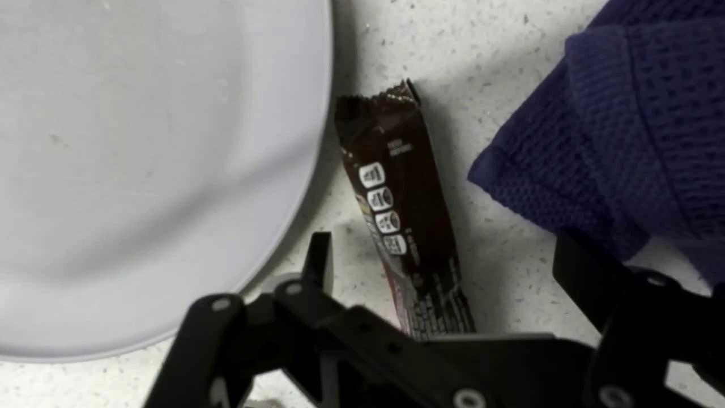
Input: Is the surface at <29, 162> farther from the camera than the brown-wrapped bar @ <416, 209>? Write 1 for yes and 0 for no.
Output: 1
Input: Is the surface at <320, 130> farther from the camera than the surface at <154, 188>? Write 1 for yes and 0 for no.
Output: 0
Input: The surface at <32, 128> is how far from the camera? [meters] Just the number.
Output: 0.159
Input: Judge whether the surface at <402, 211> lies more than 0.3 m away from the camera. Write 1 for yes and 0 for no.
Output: 0
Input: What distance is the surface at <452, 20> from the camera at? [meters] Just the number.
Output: 0.145
